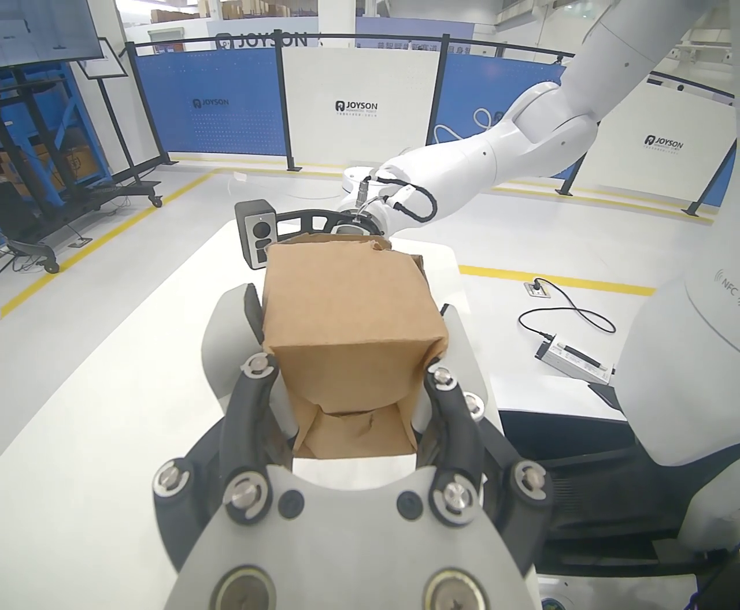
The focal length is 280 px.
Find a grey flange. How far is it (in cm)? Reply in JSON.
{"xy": [350, 551], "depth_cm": 5.2}
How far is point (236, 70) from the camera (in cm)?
246.2
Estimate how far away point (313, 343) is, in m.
0.10
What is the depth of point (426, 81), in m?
2.33
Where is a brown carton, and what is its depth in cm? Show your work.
Pixel: (355, 324)
Edges: (264, 347), (446, 345)
Size in pixels = √((446 − 264)² + (347 − 345)²) = 182 px
Actual size ≈ 6.7 cm
Depth = focal length × actual size / size in pixels = 280 × 6.7 / 182 = 10.3 cm
